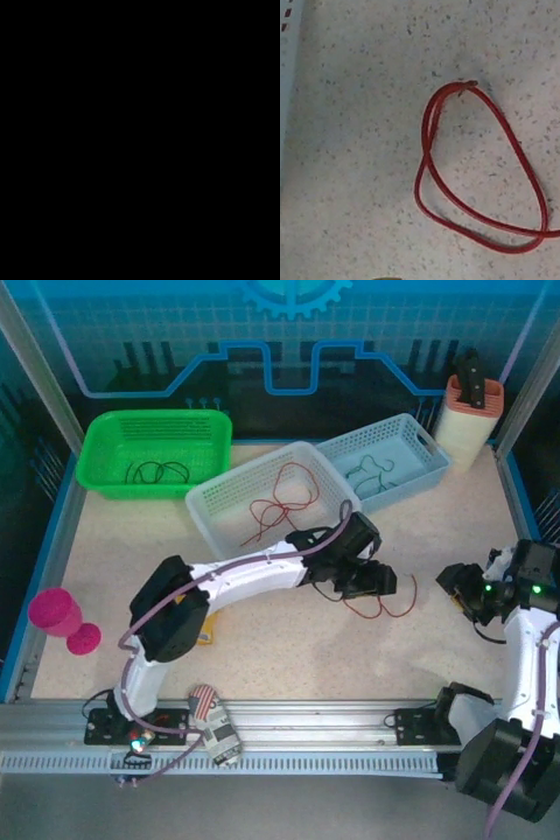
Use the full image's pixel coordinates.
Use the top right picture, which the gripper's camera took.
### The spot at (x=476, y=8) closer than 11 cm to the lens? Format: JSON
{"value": false}

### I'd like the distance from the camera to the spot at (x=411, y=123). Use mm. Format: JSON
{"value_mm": 329}

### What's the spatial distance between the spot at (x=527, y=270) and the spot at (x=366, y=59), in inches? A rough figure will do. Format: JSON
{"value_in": 7}

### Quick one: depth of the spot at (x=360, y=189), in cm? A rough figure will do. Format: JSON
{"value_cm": 39}

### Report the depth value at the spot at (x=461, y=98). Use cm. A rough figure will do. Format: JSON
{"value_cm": 29}

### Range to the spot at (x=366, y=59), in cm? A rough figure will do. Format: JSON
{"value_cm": 35}

